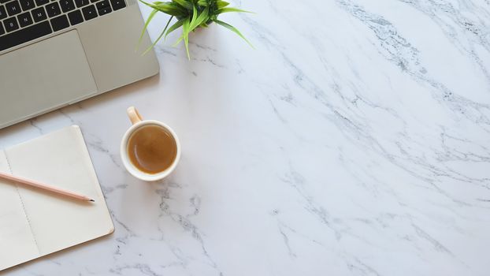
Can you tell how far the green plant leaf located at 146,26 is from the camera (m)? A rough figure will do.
0.77
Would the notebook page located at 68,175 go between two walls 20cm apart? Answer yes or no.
yes
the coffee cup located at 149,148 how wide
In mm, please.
67
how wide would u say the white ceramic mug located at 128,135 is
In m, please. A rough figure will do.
0.07
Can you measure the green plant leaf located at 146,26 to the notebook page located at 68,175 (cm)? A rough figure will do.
20
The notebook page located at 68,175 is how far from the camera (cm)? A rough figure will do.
84
